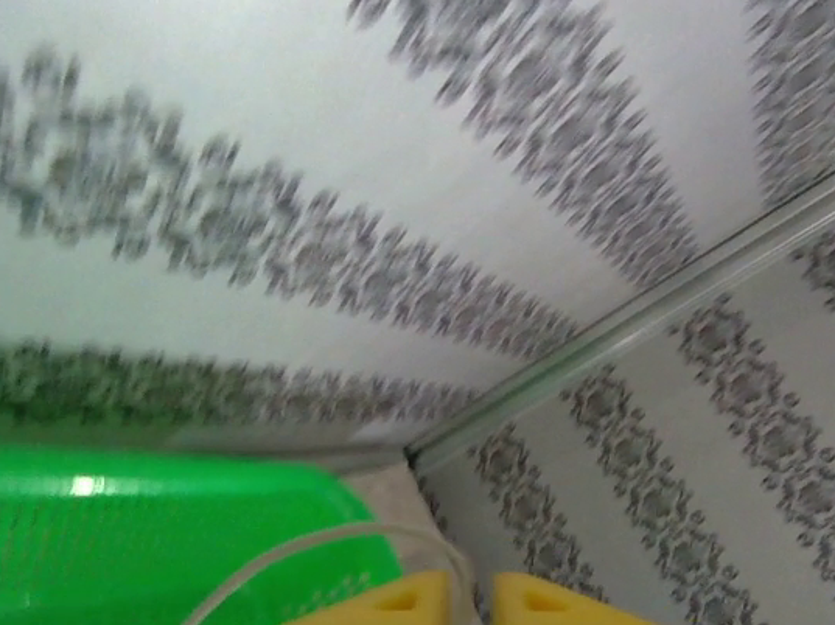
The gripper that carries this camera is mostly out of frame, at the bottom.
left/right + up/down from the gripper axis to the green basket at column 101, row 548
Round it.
Move the gripper 18 centimeters left and 14 centimeters down.
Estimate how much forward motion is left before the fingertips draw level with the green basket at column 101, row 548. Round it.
16 centimeters in the pointing direction.
